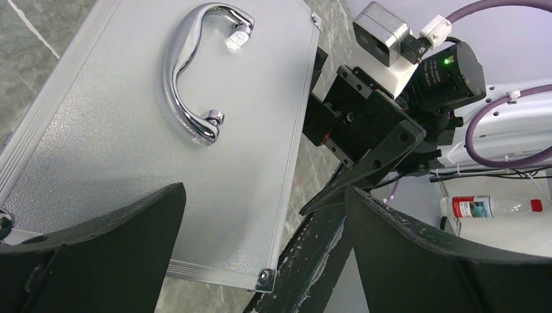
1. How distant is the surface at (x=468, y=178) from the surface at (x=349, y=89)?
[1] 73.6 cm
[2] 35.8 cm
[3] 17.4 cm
1
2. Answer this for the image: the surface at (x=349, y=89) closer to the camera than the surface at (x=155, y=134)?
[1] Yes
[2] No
2
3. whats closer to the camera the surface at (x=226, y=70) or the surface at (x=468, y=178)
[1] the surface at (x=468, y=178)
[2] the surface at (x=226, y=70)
2
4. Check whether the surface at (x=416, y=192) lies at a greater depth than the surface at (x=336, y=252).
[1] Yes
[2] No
1
